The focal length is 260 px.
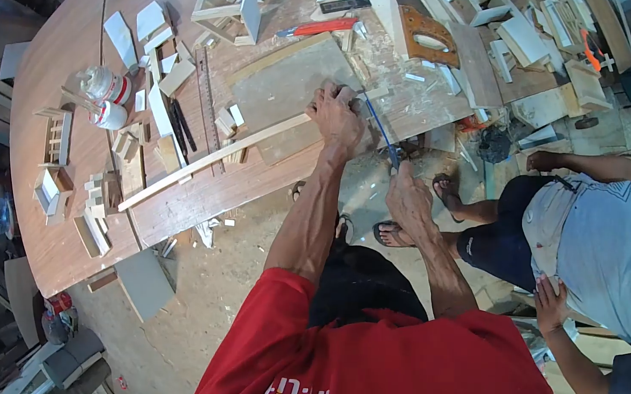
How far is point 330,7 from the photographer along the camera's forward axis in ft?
1.552

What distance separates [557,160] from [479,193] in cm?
73.9

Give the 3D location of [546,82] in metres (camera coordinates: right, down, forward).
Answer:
(0.669, -0.341, 0.487)

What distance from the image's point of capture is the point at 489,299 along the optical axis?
4.484 ft

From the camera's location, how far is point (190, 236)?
4.276 feet

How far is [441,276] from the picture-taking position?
0.373 metres

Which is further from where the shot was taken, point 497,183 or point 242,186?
point 497,183

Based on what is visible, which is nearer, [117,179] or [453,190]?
[117,179]

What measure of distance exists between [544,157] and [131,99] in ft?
4.008

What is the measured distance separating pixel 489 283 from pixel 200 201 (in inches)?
64.79

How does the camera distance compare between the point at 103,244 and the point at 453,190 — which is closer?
the point at 103,244

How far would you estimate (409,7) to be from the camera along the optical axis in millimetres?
428

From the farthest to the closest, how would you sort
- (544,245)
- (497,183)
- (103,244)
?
(497,183) → (103,244) → (544,245)

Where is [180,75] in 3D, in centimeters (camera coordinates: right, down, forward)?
(-30.8, -27.2, 49.1)

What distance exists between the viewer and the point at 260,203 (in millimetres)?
1286

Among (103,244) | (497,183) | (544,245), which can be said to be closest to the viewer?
(544,245)

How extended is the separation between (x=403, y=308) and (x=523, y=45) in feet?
2.200

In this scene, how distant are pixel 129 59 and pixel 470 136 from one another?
5.069 ft

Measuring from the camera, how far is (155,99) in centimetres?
48.6

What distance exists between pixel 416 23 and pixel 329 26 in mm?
183

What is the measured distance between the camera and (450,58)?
0.429 meters

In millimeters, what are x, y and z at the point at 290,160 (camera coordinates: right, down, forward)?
(-48, -70, 504)

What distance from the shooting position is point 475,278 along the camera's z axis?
52.34 inches
